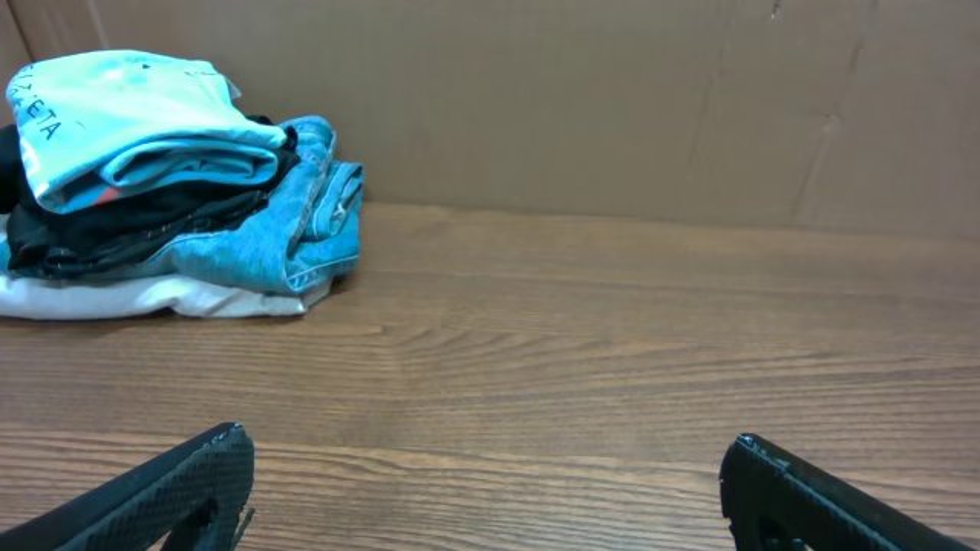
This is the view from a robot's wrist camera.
What lateral correction lines the TCP up with the black garment near (100, 238)?
[A] left by 27.6 centimeters
[B] right by 27.6 centimeters
A

fingertips to the black garment near (100, 238), forward component along the approach axis only?
[A] 75.3 centimeters
[B] 43.5 centimeters
[C] 130.1 centimeters
[D] 25.2 centimeters
D

